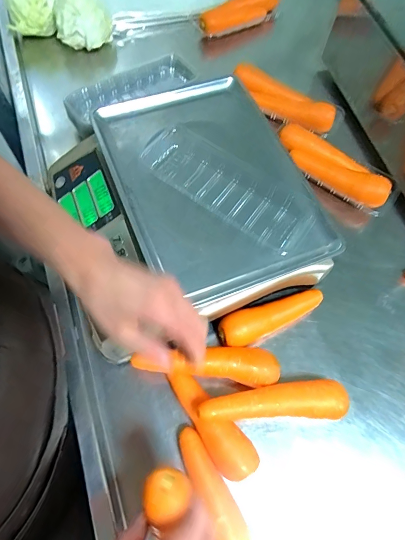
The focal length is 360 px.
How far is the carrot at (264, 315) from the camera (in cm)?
50.8
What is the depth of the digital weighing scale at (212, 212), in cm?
52.5
